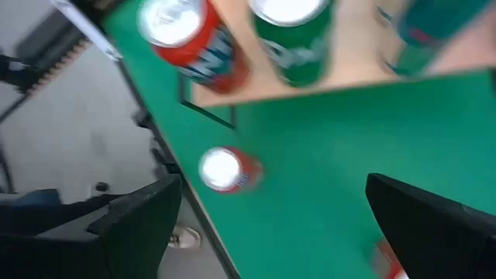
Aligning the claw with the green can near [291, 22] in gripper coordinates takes 1.9 centimeters to the right and 7.2 centimeters up.
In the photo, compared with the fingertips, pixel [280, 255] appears lower.
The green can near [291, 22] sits 11.9 centimeters from the gripper's fingertips.
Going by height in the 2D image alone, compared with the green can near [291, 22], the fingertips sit lower.
